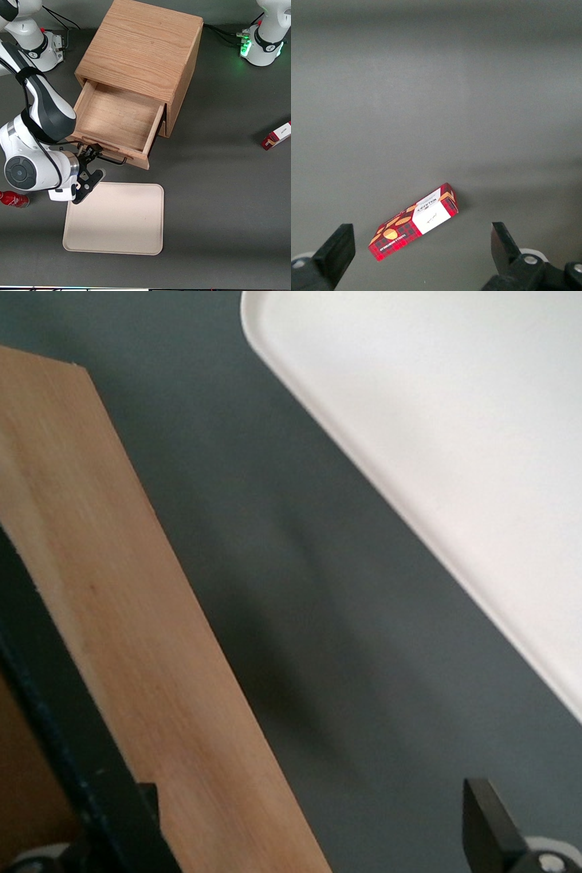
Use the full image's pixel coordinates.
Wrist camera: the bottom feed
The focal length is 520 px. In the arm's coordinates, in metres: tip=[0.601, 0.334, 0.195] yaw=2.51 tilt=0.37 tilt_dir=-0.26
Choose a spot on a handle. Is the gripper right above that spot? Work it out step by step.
Handle: pixel (25, 679)
Spot straight below the gripper: (306, 788)
Gap right in the image ~ -0.026 m
Gap up in the image ~ 0.056 m
Image right, in the arm's axes = (cos(yaw), sin(yaw)) = (cos(2.51), sin(2.51)) = (-0.807, 0.590)
Image up, in the arm's axes = (-sin(yaw), cos(yaw)) = (-0.590, -0.807)
Move = gap right * image right + gap up * image up = -0.026 * (-0.807, 0.590) + 0.056 * (-0.590, -0.807) = (-0.012, -0.061) m
New position = tip + move = (0.601, 0.334) + (-0.012, -0.061) = (0.589, 0.273) m
Distance to move = sqrt((-0.012)**2 + (-0.061)**2) = 0.062 m
Lined up (within 0.02 m)? 0.062 >= 0.02, so no
